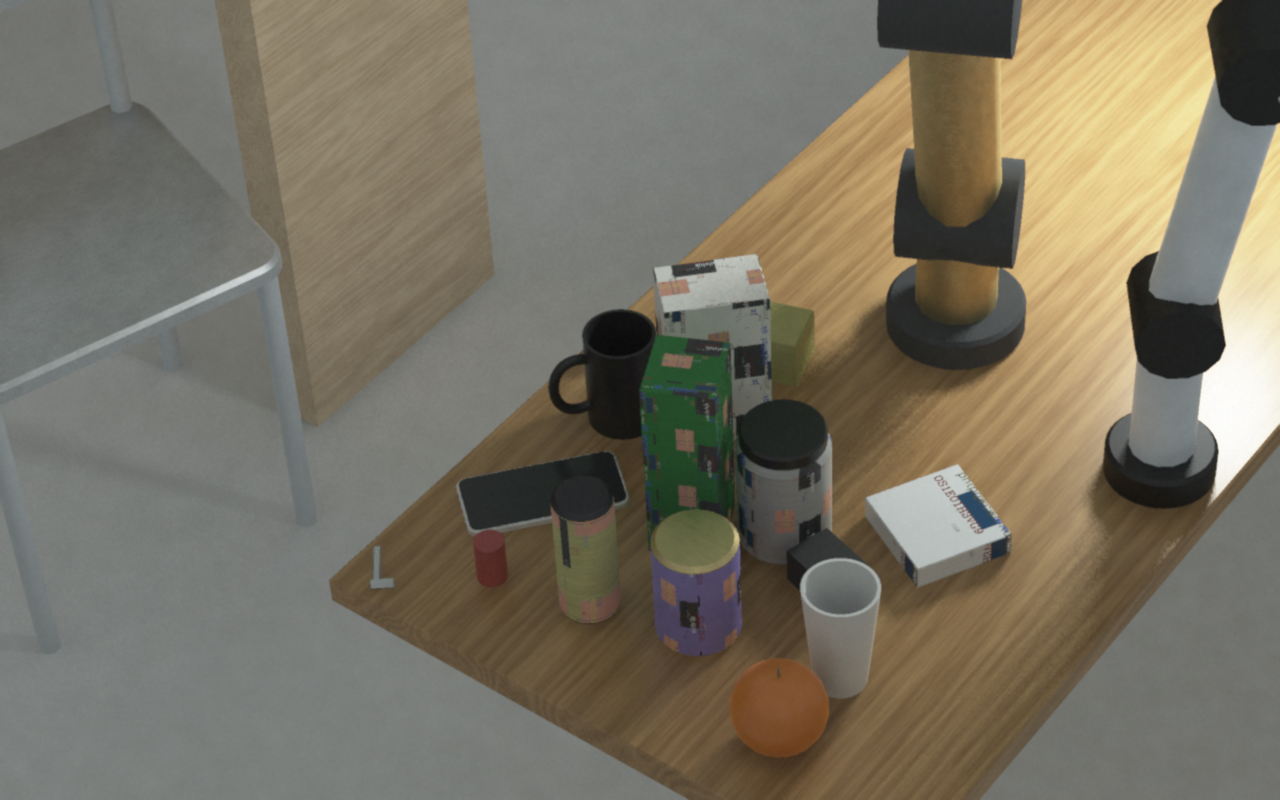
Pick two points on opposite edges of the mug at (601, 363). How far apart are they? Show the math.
True size ≈ 11.0 cm
Opposite edges: (592, 427), (609, 310)
Size in pixels = √((609 - 592)² + (427 - 310)²) = 118 px
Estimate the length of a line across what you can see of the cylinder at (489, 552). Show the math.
True size ≈ 5.1 cm
Opposite edges: (487, 530), (493, 586)
Size in pixels = √((493 - 487)² + (586 - 530)²) = 56 px
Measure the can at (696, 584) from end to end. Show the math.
True size ≈ 12.6 cm
Opposite edges: (694, 510), (698, 656)
Size in pixels = √((698 - 694)² + (656 - 510)²) = 146 px
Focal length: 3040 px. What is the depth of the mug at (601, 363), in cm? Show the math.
Distance from the camera = focal length × true size / size in pixels = 3040 × 11.0 / 118 = 283.4 cm
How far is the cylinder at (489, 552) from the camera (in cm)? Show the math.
Distance from the camera = focal length × true size / size in pixels = 3040 × 5.1 / 56 = 276.9 cm
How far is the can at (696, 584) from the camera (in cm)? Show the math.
Distance from the camera = focal length × true size / size in pixels = 3040 × 12.6 / 146 = 262.4 cm
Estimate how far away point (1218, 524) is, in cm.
397.9
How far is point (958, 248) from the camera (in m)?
2.740
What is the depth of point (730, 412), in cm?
262.2
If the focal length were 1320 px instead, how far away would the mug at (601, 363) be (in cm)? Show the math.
Distance from the camera = focal length × true size / size in pixels = 1320 × 11.0 / 118 = 123.1 cm
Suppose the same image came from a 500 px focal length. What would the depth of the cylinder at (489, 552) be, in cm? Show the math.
Distance from the camera = focal length × true size / size in pixels = 500 × 5.1 / 56 = 45.5 cm
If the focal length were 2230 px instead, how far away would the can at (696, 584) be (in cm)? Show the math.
Distance from the camera = focal length × true size / size in pixels = 2230 × 12.6 / 146 = 192.5 cm
